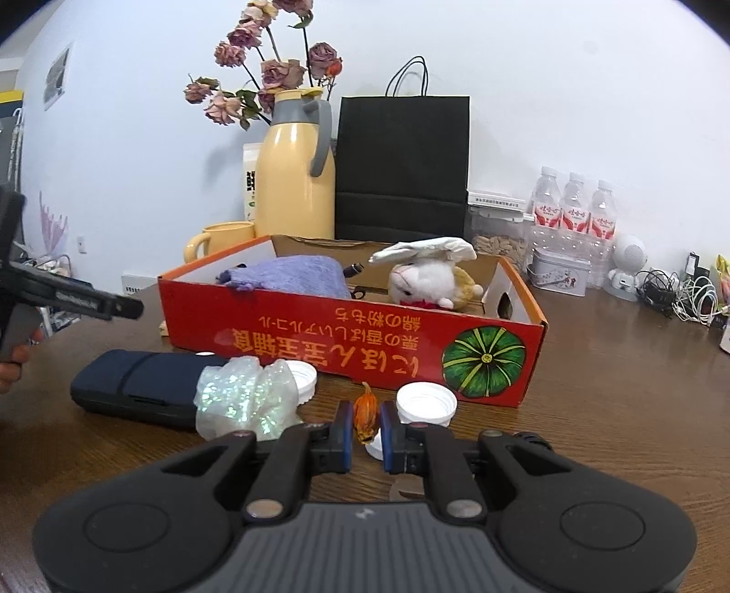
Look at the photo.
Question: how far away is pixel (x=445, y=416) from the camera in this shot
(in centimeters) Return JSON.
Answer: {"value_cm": 20.7}

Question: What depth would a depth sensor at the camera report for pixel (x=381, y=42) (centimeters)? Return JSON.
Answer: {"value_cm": 55.1}

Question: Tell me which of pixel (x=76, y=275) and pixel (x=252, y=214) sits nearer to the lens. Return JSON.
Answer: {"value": "pixel (x=252, y=214)"}

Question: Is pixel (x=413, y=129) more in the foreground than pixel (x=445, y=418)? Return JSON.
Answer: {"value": false}

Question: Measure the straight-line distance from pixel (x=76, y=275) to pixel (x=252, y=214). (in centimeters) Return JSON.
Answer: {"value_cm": 140.4}

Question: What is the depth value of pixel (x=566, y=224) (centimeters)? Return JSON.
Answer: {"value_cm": 55.4}

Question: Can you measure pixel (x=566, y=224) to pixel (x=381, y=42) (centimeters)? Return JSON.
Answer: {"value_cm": 55.9}

